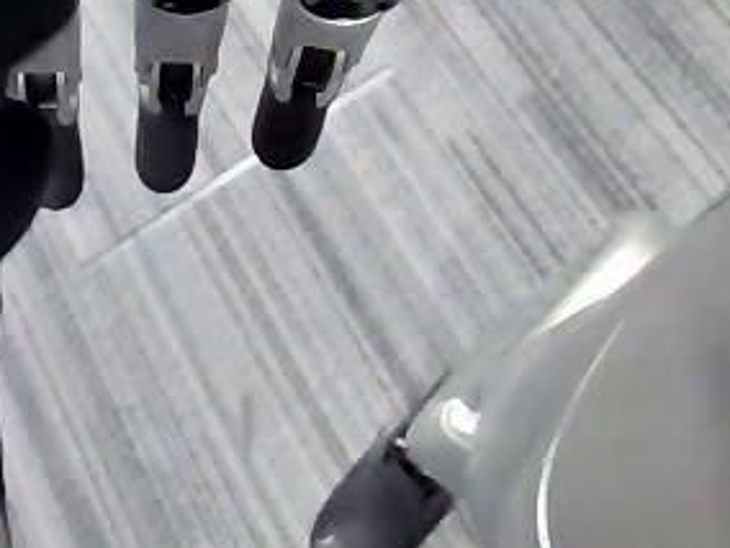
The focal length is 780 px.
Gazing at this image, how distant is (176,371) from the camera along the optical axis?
0.645 meters

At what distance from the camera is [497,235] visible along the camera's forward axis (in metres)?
0.640

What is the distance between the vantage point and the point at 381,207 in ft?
2.150

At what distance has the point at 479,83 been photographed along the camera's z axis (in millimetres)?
668

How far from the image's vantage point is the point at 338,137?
26.49 inches

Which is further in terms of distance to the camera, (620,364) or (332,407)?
(332,407)

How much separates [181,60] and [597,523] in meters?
0.119

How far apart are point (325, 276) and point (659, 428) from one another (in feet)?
1.718

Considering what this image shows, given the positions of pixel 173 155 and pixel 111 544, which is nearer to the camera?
pixel 173 155

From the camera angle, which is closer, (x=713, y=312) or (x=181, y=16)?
(x=713, y=312)

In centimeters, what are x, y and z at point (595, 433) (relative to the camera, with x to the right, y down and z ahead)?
(3.9, 2.8, 15.0)

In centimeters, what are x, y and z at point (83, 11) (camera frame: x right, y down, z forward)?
(-27.4, -26.0, 73.2)

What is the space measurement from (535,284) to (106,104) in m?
0.407

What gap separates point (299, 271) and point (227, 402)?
0.124 meters

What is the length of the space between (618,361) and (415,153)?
52.2 centimetres

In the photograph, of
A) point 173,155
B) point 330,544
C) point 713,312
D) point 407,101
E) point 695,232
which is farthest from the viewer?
point 407,101

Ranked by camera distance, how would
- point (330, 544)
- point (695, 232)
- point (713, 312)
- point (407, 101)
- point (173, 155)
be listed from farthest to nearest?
point (407, 101), point (330, 544), point (173, 155), point (695, 232), point (713, 312)

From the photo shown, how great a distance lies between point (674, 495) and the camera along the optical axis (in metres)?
0.125

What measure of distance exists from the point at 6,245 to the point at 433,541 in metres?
0.580

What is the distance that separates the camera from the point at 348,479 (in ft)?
1.947

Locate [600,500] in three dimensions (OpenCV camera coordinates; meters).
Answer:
(0.038, 0.039, 0.146)

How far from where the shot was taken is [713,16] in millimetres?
658

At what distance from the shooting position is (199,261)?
664mm
